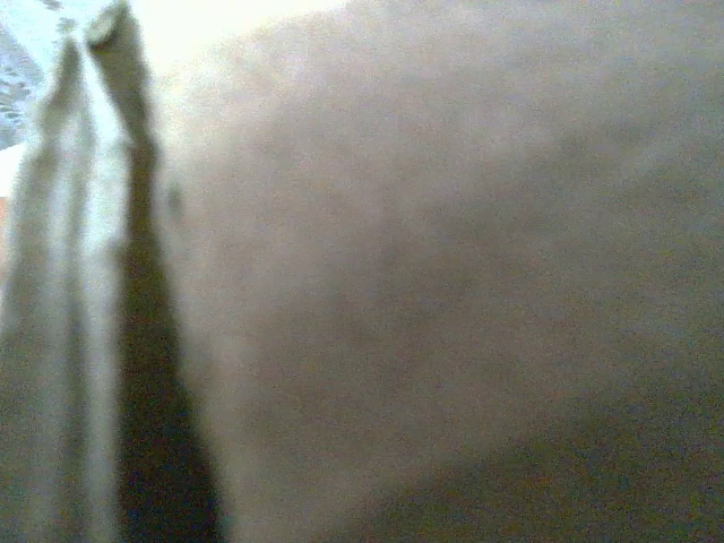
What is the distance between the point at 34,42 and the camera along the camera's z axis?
1.020 feet
